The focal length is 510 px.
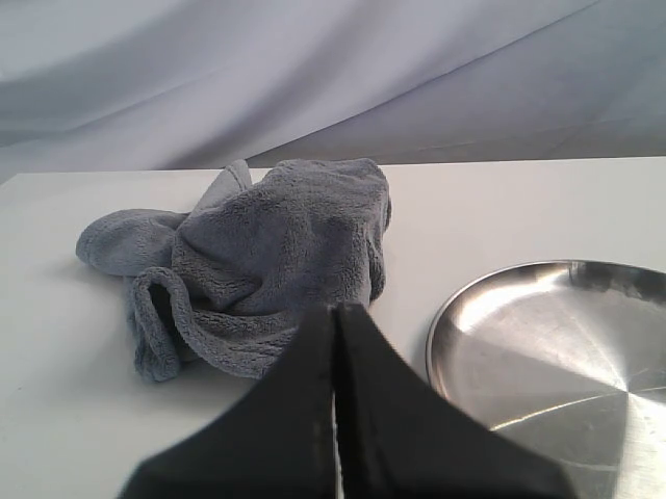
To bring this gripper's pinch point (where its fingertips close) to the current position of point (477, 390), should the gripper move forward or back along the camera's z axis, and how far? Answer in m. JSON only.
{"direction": "forward", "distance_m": 0.224}

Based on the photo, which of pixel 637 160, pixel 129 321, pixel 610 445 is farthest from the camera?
pixel 637 160

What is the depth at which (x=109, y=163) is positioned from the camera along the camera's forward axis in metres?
1.171

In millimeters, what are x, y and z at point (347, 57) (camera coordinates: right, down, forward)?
(32, -345, 1049)

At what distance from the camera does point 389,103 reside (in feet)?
3.617

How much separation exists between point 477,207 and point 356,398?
521 mm

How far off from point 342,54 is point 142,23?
1.303ft

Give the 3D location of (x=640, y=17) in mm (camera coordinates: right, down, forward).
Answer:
(600, -407, 1003)

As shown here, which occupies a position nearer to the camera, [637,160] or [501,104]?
[637,160]

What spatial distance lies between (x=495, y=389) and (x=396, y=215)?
0.258m

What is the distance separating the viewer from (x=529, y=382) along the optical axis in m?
0.347

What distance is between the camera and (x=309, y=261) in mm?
361

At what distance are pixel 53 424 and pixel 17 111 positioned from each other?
0.974 metres

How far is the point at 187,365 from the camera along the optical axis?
1.274 feet

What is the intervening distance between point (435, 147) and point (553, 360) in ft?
2.746

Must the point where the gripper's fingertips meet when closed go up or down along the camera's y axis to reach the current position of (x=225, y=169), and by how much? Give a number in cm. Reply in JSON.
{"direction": "up", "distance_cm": 9.5}

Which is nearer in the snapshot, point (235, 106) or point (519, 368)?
point (519, 368)

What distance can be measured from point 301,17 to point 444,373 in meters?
0.837

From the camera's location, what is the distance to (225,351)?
13.68 inches

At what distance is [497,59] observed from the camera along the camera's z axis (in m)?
1.056

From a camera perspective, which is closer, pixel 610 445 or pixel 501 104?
pixel 610 445

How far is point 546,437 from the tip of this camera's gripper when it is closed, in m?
0.247

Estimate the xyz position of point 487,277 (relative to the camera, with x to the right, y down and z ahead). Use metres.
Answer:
(0.132, 0.043, 0.434)

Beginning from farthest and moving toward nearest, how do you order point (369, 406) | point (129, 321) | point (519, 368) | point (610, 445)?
point (129, 321) > point (519, 368) > point (610, 445) > point (369, 406)

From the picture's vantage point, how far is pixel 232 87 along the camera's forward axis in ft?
3.532

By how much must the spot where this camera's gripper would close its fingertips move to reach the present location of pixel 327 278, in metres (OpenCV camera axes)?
(-0.004, 0.004, 0.238)

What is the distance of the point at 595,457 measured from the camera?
295 millimetres
